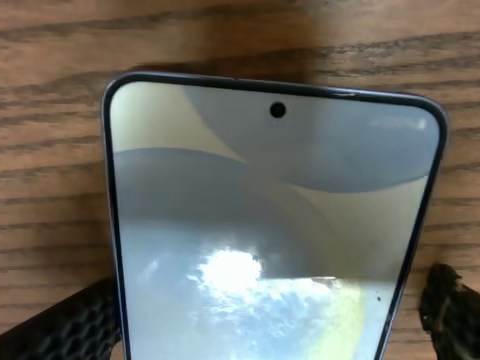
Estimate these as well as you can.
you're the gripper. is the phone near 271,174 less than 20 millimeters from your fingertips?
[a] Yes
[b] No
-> b
